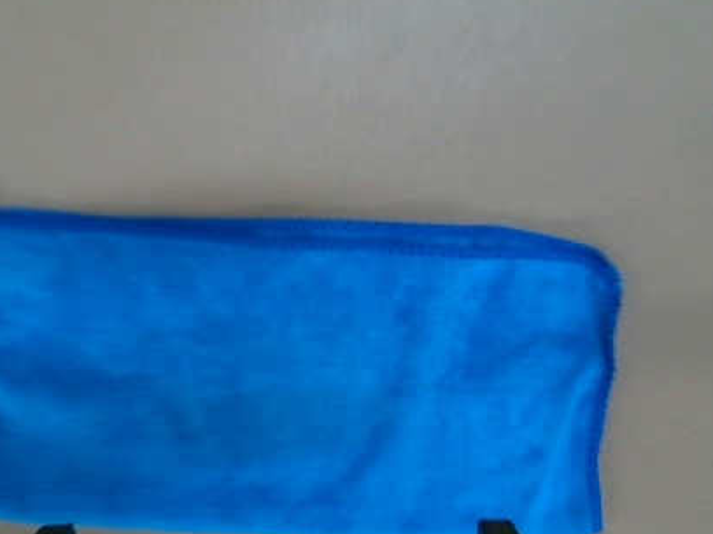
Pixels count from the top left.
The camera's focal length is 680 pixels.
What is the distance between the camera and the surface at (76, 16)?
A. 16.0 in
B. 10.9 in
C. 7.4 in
B.

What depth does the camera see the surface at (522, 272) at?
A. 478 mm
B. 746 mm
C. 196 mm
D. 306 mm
D.

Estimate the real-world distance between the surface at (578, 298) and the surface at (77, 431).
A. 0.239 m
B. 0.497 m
A.

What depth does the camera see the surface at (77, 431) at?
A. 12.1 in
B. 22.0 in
A.

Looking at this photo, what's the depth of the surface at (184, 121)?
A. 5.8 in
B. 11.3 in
B.

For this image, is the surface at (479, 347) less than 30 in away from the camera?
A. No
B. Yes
B.

